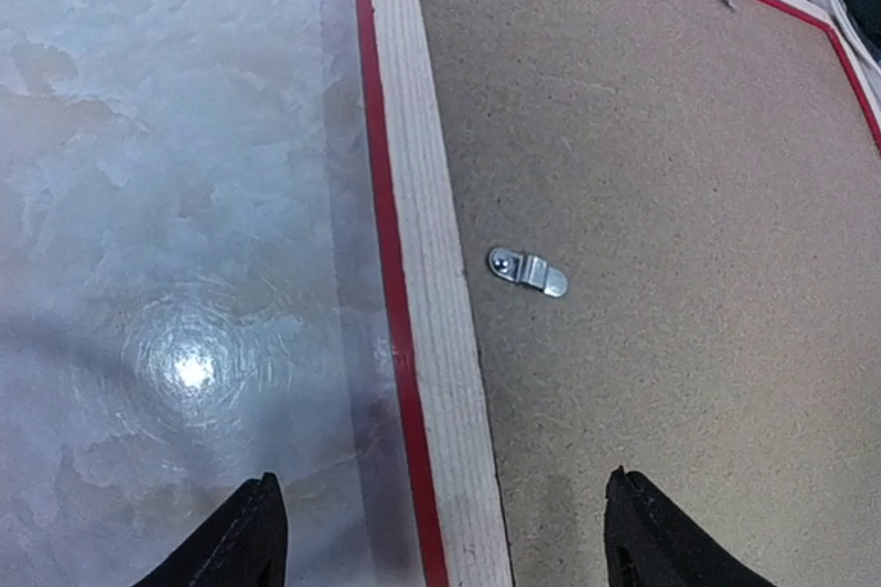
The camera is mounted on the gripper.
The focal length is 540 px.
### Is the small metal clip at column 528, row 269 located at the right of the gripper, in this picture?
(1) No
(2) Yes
(2)

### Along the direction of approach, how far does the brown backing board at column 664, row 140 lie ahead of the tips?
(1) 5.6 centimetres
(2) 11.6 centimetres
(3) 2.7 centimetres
(2)

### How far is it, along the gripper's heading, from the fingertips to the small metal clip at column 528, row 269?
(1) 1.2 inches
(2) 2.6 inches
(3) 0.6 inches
(2)

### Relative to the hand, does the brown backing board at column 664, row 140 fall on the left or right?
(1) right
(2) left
(1)

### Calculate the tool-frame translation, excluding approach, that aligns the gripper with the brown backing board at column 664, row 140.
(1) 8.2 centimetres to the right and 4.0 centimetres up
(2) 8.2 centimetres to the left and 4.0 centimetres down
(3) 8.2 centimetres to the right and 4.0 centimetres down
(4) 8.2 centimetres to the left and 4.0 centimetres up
(1)

